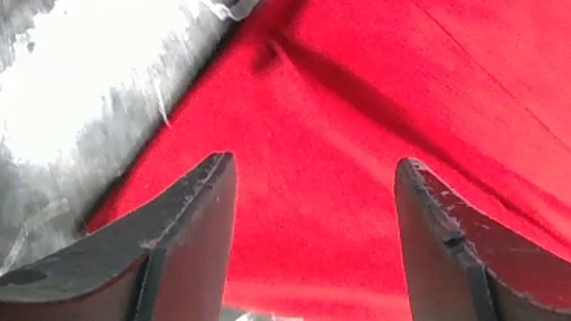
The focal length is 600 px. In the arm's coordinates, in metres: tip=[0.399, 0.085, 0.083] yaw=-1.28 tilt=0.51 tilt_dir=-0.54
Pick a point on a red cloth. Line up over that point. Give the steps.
Red cloth: pixel (486, 23)
Spot straight below the gripper: (229, 41)
Error right in the picture ≈ 0.107 m
Error up in the picture ≈ -0.007 m (measured parallel to the ground, though from here the point appears above the landing spot)
Picture right, in the arm's axes = (cos(yaw), sin(yaw)) = (cos(-1.28), sin(-1.28)) = (0.287, -0.958)
Picture up, in the arm's axes = (-sin(yaw), cos(yaw)) = (0.958, 0.287)
Move = error right × picture right + error up × picture up = 0.107 × (0.287, -0.958) + (-0.007) × (0.958, 0.287) = (0.024, -0.105) m
Goal = tip + move = (0.399, 0.085) + (0.024, -0.105) = (0.423, -0.020) m
Distance to move = √(0.024² + (-0.105)²) = 0.108 m
Lined up to begin with (within 0.02 m)? 0.108 ≥ 0.02, so no
